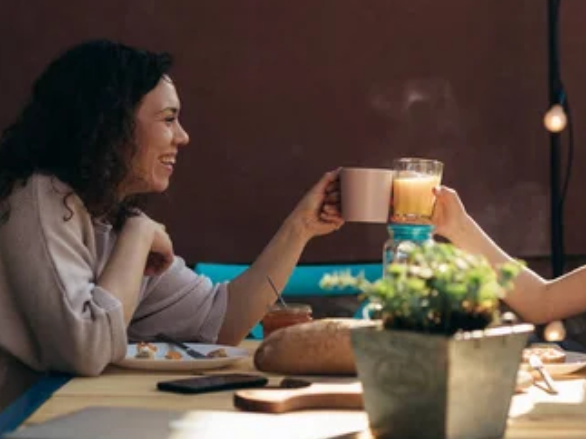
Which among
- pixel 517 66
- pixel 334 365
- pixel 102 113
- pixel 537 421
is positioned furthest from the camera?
pixel 517 66

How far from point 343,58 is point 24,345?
2382 mm

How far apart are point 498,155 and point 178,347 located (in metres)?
2.21

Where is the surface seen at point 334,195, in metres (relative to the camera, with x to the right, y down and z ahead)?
(0.10, -0.06, 2.80)

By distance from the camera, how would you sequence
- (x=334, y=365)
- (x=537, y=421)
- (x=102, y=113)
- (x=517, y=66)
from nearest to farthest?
(x=537, y=421) < (x=334, y=365) < (x=102, y=113) < (x=517, y=66)

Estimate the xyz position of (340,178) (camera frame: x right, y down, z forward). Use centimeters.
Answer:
(11, -9, 267)

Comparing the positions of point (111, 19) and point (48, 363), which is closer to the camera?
point (48, 363)

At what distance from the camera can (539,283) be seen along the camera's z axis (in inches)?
111

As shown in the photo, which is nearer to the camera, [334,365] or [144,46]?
[334,365]

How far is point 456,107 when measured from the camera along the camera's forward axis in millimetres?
4335

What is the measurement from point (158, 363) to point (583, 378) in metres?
0.76

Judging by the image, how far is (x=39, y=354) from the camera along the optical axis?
2.25 meters

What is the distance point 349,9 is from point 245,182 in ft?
2.41

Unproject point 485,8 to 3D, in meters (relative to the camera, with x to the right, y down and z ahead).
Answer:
(0.70, -0.77, 4.33)

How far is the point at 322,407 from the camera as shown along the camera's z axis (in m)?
1.70

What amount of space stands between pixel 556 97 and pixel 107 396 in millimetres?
2692

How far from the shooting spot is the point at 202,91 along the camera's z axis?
4360 millimetres

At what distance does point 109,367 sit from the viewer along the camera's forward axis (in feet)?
7.38

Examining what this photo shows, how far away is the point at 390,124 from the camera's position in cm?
434

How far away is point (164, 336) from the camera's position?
2726 millimetres

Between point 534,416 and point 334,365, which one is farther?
point 334,365

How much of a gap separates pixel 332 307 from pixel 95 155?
1.96 m

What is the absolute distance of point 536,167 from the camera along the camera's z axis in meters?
4.33
